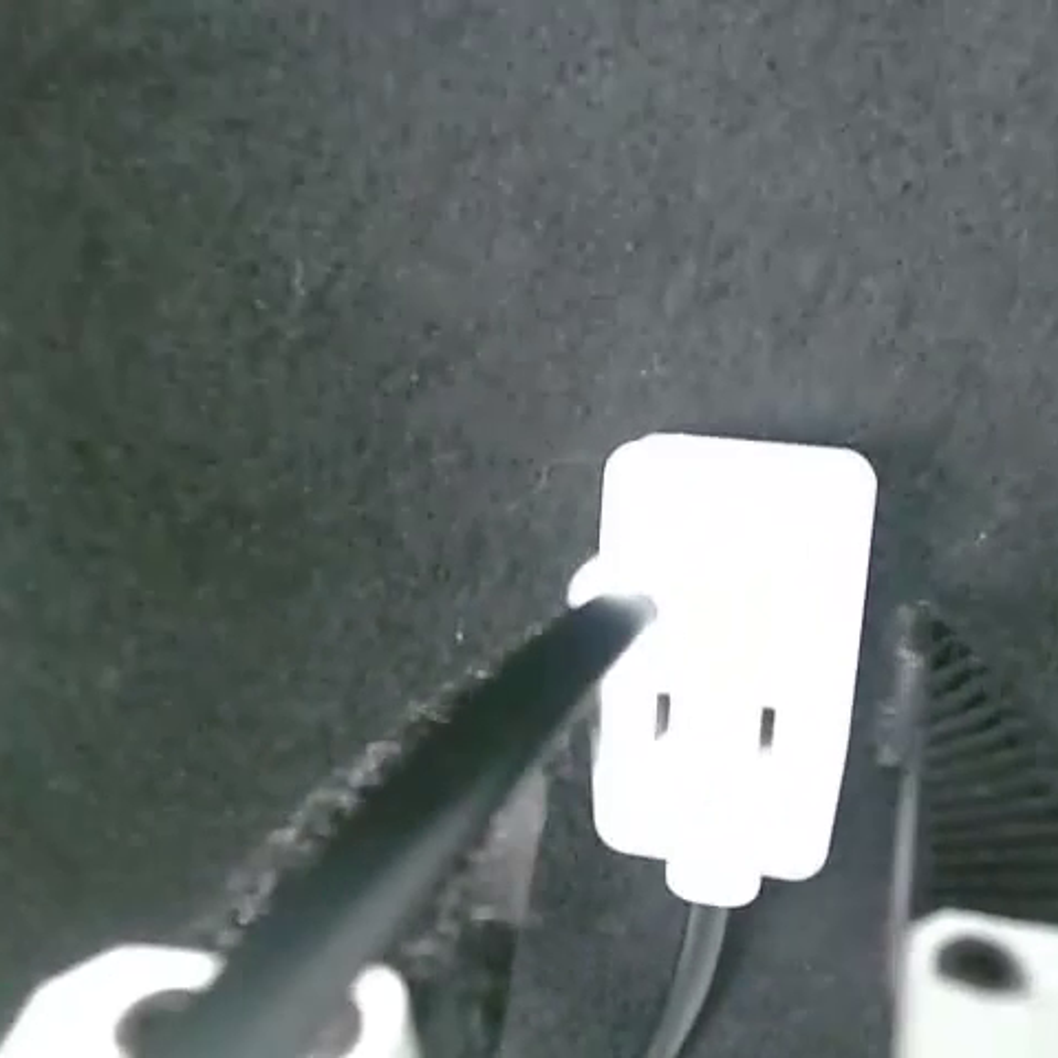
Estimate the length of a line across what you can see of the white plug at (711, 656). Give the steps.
Physical size: about 5.8 cm
Edge pixels: (687, 898), (733, 439)
Apparent size = sqrt((733 - 687)^2 + (898 - 439)^2) = 461 px
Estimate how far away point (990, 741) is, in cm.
10.3
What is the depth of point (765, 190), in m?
0.122
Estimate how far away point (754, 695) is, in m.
0.115
